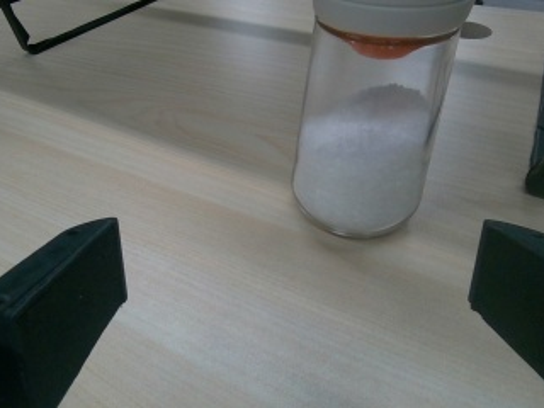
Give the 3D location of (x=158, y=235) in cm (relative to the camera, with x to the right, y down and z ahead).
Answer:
(-6.5, 1.8, 21.1)

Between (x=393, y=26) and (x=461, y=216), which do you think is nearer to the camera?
(x=393, y=26)

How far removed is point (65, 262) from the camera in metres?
0.069

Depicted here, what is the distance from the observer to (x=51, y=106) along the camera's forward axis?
30.6 centimetres

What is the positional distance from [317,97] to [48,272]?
0.136 metres

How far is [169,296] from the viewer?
0.606 ft

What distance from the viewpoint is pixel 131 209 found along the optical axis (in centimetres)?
22.5

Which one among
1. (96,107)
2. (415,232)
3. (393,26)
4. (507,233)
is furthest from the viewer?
(96,107)

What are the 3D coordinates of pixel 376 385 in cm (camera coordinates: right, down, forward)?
(4.4, 7.7, 15.6)

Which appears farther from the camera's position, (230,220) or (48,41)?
(48,41)

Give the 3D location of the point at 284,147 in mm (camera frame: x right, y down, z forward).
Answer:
(9, -41, 267)

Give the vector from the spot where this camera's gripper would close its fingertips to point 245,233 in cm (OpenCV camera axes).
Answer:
(-2.1, 1.1, 10.0)

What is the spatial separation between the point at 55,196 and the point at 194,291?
4.74 inches

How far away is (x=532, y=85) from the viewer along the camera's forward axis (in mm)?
318

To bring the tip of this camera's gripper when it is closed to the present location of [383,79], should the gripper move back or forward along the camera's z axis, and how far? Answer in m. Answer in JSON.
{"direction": "forward", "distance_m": 0.038}

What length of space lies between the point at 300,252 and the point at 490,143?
169mm

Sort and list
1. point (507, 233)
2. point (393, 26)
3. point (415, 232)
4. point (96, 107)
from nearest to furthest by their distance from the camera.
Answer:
point (507, 233) → point (393, 26) → point (415, 232) → point (96, 107)

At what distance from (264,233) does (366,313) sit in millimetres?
70

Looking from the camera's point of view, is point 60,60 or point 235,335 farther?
point 60,60

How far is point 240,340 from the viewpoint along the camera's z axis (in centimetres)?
17.0

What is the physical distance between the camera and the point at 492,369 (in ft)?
0.522

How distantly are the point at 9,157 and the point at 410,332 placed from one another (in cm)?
28.4

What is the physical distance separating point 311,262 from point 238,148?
0.353 feet

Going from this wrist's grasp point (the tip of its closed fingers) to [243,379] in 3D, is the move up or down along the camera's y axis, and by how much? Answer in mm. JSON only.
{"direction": "down", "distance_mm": 69}

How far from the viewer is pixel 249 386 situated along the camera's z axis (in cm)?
15.6

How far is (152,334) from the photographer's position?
172 mm

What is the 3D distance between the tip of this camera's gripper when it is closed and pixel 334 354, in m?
0.083
